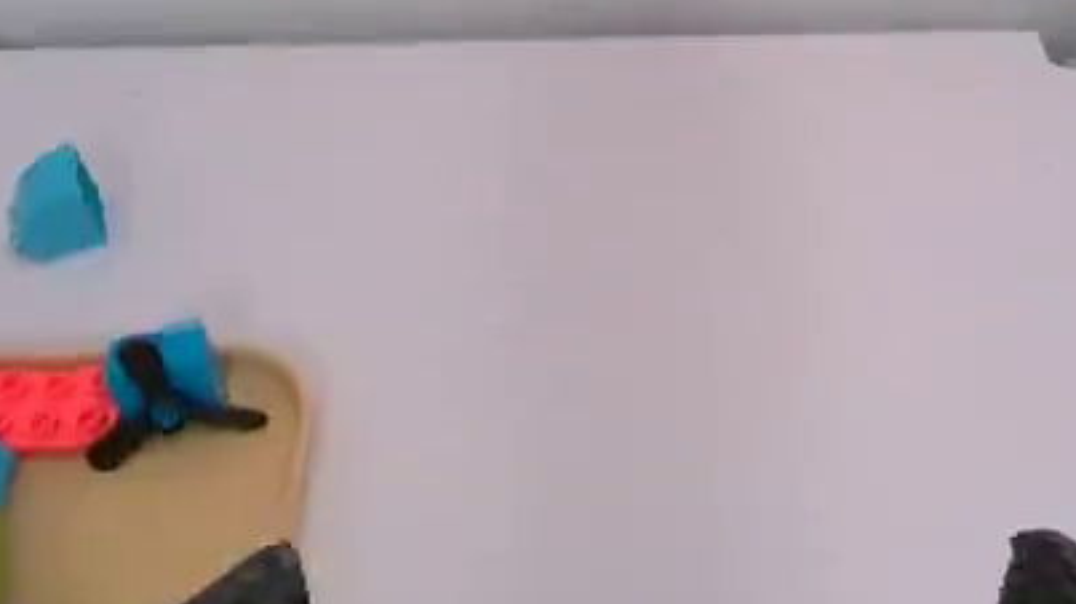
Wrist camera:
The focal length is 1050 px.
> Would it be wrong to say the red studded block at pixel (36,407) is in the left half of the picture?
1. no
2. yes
1.
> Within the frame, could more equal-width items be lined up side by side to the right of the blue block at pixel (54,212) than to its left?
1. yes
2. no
1.
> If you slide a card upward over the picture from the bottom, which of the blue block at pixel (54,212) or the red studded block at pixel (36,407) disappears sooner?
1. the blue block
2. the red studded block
2.
